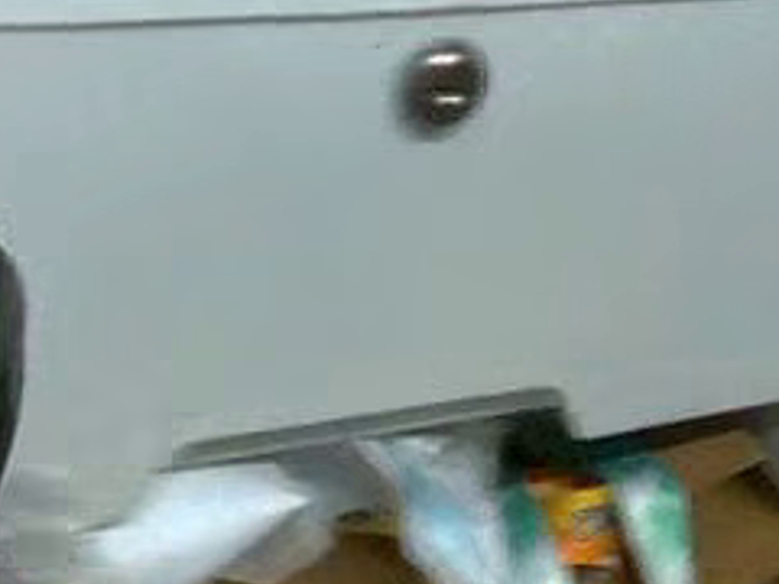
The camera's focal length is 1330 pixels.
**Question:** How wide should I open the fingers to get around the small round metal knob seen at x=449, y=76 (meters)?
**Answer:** Just about 0.019m.

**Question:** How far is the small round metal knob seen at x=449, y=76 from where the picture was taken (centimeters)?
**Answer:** 28.6cm, roughly.

